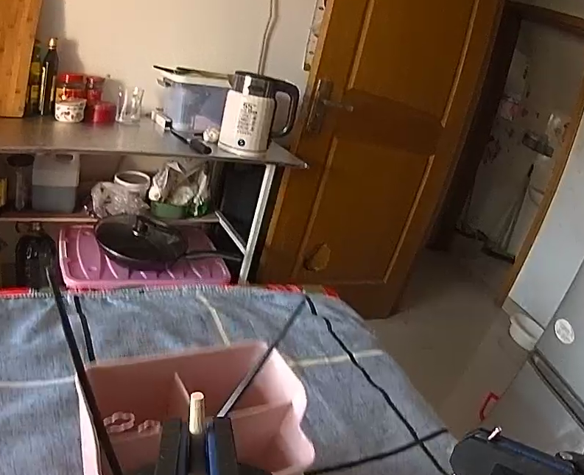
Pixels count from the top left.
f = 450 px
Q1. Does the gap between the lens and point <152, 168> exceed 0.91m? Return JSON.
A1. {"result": true}

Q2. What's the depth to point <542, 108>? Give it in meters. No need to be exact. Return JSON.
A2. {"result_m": 3.4}

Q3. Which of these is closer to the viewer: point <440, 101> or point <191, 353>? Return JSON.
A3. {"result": "point <191, 353>"}

